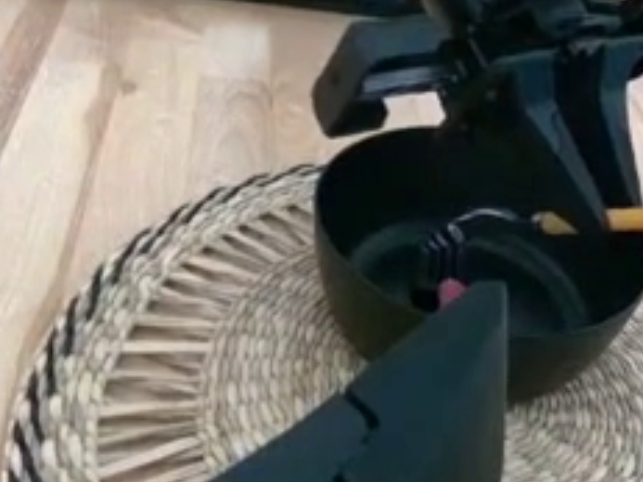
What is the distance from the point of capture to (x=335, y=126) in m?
0.34

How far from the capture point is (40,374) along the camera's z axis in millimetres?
396

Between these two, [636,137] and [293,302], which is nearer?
[293,302]

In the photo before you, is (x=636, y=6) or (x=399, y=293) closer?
(x=636, y=6)

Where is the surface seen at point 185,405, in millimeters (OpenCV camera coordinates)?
(-52, 65, 388)

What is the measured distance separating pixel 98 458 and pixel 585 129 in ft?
0.75

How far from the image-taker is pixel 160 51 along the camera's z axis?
2.097 ft

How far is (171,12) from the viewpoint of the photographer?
2.262 feet

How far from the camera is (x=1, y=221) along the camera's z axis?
0.48 meters

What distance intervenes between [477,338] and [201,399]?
12.52 inches

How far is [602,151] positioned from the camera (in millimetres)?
359

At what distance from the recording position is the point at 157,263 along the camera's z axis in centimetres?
45.7

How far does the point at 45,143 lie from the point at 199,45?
0.16 m

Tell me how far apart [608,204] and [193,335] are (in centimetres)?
19.0

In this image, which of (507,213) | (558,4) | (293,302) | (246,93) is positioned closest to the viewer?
(558,4)

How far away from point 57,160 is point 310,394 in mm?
214

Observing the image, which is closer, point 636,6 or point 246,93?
point 636,6

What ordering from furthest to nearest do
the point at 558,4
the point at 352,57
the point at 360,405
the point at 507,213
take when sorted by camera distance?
the point at 507,213 → the point at 558,4 → the point at 352,57 → the point at 360,405

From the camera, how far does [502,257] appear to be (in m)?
0.48

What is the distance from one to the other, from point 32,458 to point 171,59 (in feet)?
1.09

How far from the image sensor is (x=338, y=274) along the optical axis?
378mm

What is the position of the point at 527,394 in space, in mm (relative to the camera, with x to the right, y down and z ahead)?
(89, 67, 387)

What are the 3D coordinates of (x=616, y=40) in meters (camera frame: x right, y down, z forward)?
(0.125, -0.085, 0.362)
